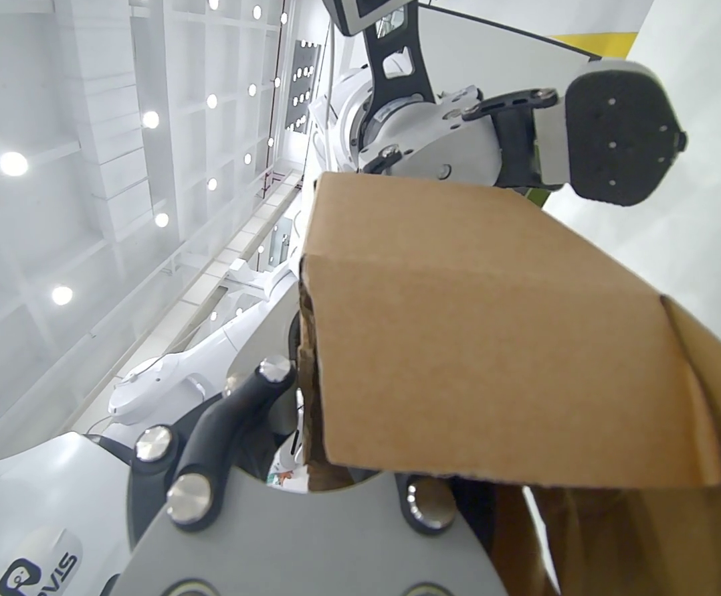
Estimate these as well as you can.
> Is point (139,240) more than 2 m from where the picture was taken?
Yes
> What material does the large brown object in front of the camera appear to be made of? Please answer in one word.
Cardboard
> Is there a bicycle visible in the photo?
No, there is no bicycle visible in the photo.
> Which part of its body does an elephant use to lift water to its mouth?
An elephant uses its trunk to lift water to its mouth.
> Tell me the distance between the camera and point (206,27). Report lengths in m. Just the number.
3.74
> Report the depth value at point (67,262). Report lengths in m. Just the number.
3.27
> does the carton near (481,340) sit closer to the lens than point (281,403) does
Yes
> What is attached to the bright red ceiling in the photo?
The ceiling is white; lights are attached.
